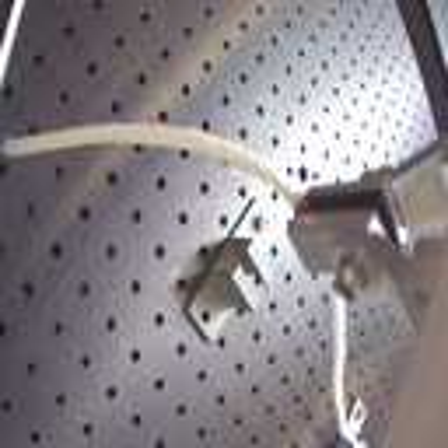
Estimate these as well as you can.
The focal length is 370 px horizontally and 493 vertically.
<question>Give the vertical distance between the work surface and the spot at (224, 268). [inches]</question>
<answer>~0.6 inches</answer>
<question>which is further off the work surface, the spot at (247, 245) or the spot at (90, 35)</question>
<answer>the spot at (247, 245)</answer>
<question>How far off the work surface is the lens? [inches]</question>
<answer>~8.9 inches</answer>
